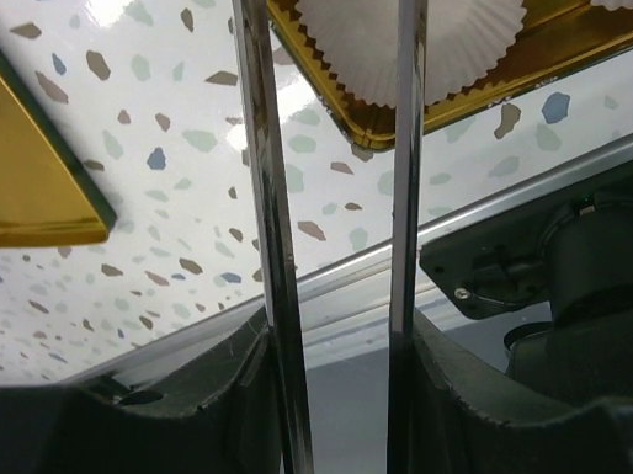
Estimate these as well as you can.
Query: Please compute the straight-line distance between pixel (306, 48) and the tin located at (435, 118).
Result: Roughly 5.7 cm
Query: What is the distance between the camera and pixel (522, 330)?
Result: Roughly 32.5 cm
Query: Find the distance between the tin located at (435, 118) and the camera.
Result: Roughly 19.2 cm
